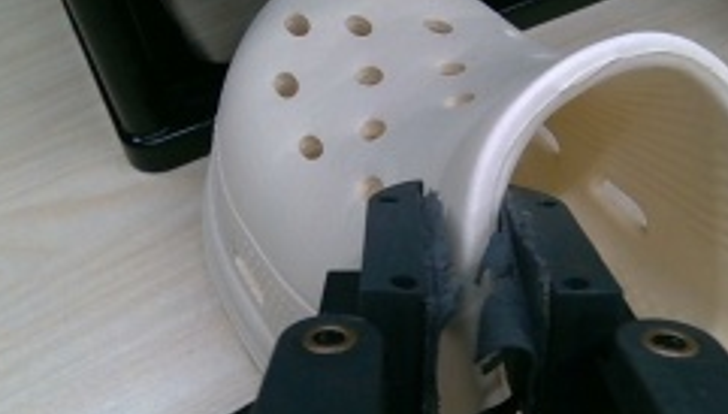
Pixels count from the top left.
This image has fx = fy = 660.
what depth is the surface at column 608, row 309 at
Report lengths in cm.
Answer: ~7.2 centimeters
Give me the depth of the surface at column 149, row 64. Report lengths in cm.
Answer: ~21.7 centimeters
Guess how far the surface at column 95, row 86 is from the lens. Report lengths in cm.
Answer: ~27.0 centimeters
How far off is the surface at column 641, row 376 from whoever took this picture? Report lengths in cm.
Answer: ~6.3 centimeters
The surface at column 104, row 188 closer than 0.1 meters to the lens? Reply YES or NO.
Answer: NO
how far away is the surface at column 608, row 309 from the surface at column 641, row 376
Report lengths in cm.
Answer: ~1.0 centimeters
